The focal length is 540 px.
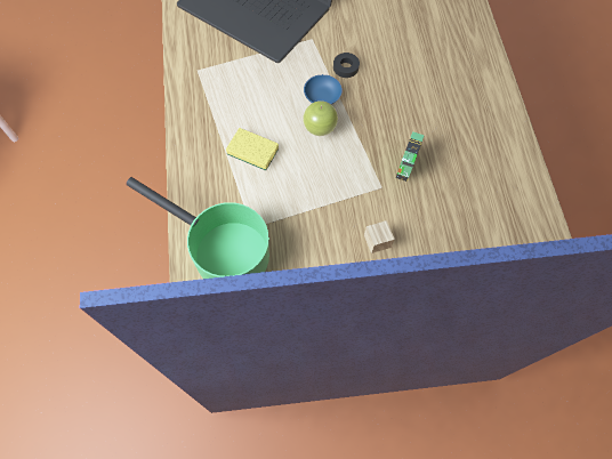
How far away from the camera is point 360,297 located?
2.451 ft

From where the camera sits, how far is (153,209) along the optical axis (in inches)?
78.44

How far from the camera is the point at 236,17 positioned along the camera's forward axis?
1489 millimetres

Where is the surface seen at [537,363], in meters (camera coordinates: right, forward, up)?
(0.747, 1.791, -0.435)

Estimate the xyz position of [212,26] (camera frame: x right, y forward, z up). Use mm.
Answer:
(-256, 1486, 553)

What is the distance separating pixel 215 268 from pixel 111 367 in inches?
31.35

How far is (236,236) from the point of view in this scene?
1.225 m

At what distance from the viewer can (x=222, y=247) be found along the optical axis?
1.214 meters

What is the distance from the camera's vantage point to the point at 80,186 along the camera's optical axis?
2.026 meters

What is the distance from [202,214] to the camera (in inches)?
45.26

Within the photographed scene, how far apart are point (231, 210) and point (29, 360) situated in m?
1.051

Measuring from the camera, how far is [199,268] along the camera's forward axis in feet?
3.627

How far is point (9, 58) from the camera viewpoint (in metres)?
2.275

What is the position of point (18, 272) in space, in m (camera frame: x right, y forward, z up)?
(-1.014, 1.878, -0.151)
